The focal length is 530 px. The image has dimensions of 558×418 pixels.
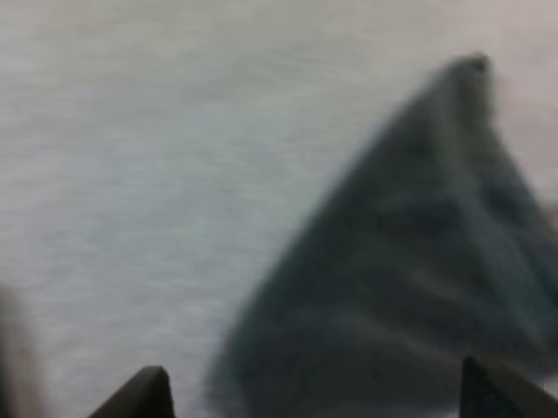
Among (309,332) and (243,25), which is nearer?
(309,332)

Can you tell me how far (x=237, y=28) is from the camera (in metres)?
0.421

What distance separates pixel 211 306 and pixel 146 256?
0.168 feet

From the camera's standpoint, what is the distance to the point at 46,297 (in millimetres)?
310

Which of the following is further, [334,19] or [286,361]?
[334,19]

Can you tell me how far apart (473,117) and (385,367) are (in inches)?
8.78

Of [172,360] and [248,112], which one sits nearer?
[172,360]

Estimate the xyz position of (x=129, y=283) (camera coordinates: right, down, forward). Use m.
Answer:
(-0.098, 0.040, 0.324)

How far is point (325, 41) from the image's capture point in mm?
438

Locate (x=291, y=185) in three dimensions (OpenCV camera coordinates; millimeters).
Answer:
(1, -23, 378)

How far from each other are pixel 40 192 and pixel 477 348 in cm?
29.9

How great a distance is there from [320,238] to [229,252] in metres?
0.063

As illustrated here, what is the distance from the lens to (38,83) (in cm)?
36.2

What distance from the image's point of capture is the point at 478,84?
458mm

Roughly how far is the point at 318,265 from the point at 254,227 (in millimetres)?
50

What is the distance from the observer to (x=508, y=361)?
358 mm

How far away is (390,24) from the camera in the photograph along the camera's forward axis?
46.2 centimetres

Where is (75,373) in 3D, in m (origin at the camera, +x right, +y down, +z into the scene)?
(-0.120, 0.086, 0.298)

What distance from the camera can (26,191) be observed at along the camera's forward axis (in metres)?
0.332

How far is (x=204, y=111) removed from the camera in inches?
15.14

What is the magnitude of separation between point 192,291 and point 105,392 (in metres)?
0.074
